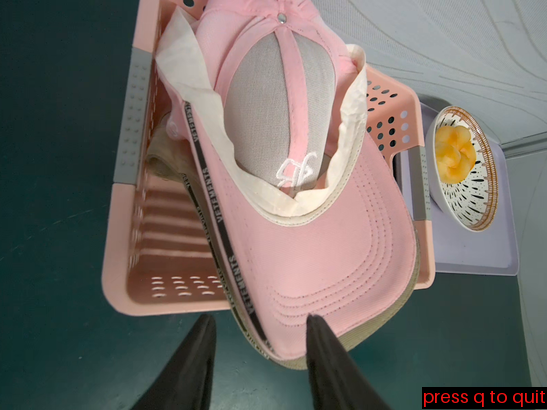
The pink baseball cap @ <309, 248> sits 170mm from the camera.
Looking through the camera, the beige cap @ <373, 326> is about 174mm away.
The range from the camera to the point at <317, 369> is 83mm.
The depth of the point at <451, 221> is 434mm.
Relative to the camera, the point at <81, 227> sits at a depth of 174mm.
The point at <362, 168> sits 201mm from the camera.
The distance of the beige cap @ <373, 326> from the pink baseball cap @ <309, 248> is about 70mm.
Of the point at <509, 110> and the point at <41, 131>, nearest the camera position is the point at <41, 131>.
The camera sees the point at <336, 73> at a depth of 179mm.
